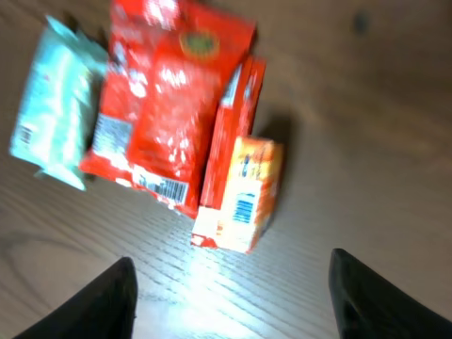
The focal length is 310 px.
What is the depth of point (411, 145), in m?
0.218
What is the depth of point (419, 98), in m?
0.216
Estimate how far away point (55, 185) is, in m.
0.293
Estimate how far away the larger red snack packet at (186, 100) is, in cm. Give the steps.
True size ~ 13.2 cm
Endpoints: (156, 196), (208, 31)
Size in pixels = sqrt((208 - 156)**2 + (196 - 31)**2) = 173 px
Distance from the camera = focal length * true size / size in pixels = 310 * 13.2 / 173 = 23.7 cm
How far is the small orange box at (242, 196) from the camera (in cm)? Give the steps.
True size ~ 7.8 cm
Endpoints: (216, 247), (272, 141)
Size in pixels = sqrt((272 - 216)**2 + (247 - 141)**2) = 120 px
Distance from the camera = focal length * true size / size in pixels = 310 * 7.8 / 120 = 20.1 cm
